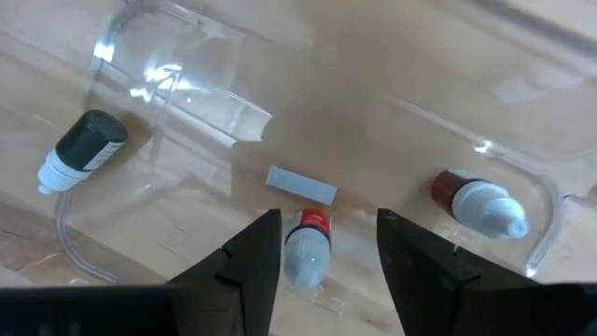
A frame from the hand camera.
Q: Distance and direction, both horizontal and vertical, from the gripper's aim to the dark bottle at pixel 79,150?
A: 10.9 centimetres left and 1.7 centimetres up
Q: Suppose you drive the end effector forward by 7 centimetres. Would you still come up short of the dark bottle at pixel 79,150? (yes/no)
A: no
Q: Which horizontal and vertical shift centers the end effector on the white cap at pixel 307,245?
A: 0.9 centimetres left and 0.8 centimetres down
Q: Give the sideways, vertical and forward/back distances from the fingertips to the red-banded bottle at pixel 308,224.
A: 0.8 centimetres left, 0.6 centimetres down and 0.8 centimetres forward
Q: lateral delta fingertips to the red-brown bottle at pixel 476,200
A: 4.7 centimetres right
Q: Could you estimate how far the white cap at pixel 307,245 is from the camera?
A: approximately 10.8 centimetres
